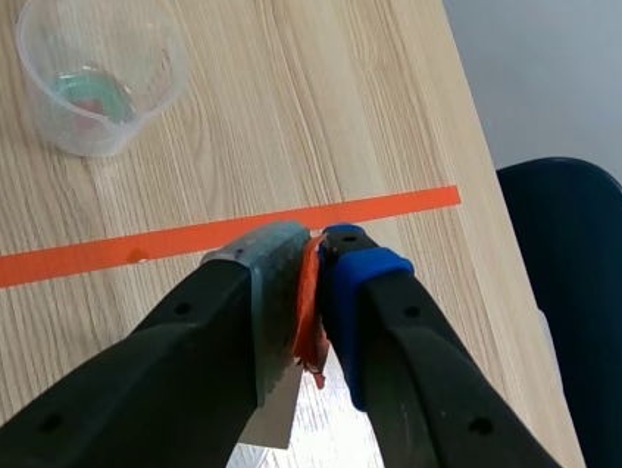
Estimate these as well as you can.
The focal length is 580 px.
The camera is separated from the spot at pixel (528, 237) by 0.62 m.
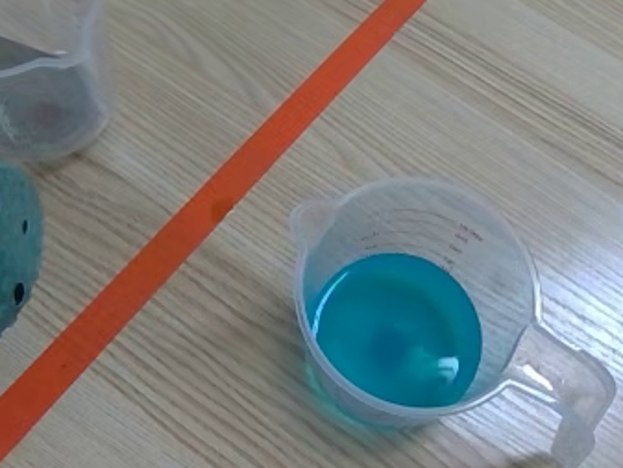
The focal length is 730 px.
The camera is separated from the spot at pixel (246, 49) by 0.42 m.
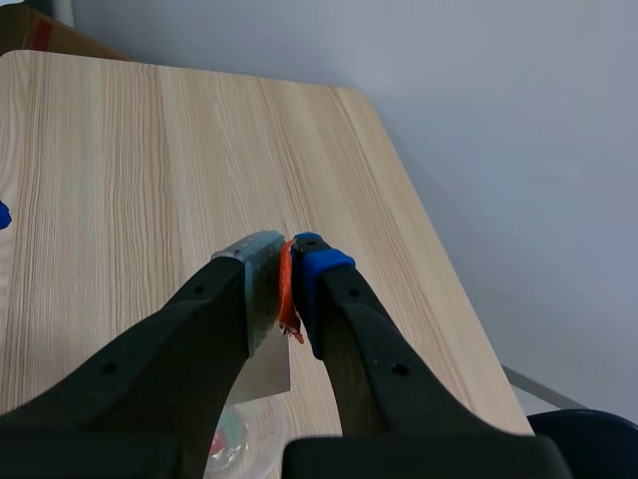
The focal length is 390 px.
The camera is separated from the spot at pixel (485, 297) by 1.12 m.
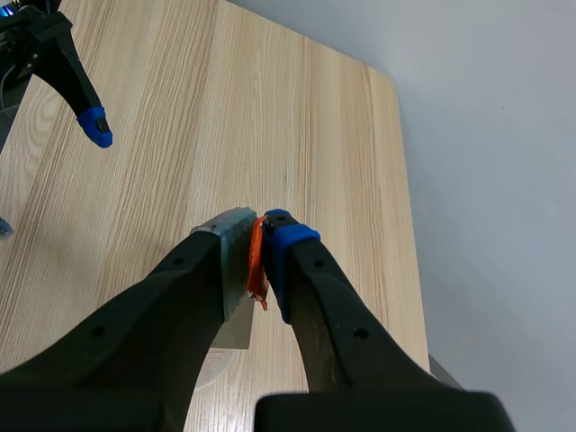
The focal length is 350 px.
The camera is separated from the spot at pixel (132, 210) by 0.42 m.
